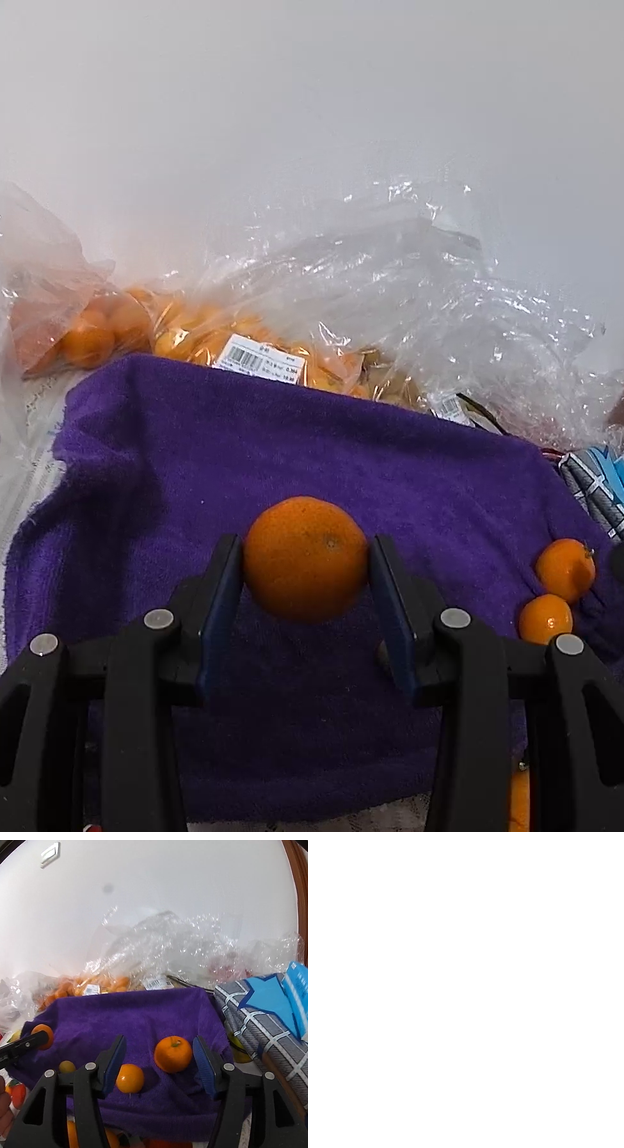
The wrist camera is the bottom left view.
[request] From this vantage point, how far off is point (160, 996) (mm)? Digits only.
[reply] 255
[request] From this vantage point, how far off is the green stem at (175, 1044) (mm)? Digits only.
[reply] 145
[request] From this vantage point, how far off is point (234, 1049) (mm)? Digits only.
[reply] 166
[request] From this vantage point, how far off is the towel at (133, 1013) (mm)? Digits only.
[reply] 260
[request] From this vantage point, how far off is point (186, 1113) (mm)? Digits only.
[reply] 102
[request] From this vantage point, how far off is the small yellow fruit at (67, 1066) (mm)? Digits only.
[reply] 150
